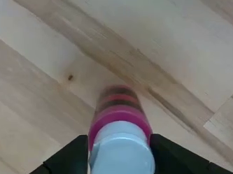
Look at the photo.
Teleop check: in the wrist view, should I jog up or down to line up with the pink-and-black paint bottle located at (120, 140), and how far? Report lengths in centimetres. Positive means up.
+1.2
